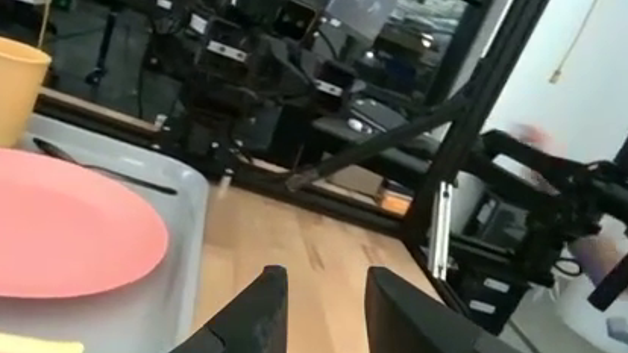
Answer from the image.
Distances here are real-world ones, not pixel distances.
- Euclidean the spot at pixel x=223, y=346–the spot at pixel x=511, y=290: 88 cm
- closest to lens, the spot at pixel x=223, y=346 or the spot at pixel x=416, y=168: the spot at pixel x=223, y=346
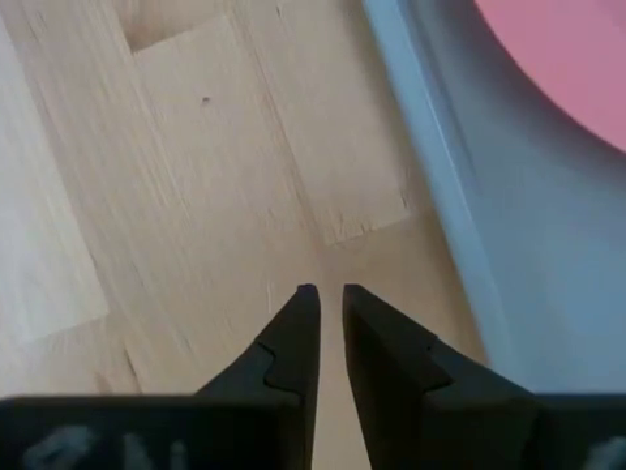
- Euclidean the spot at pixel x=188, y=293–the spot at pixel x=337, y=25: 12 cm
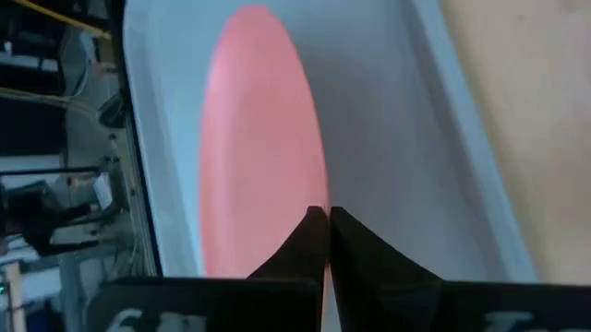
- Euclidean the spot at pixel x=320, y=223–the spot at pixel x=137, y=146: 40 cm
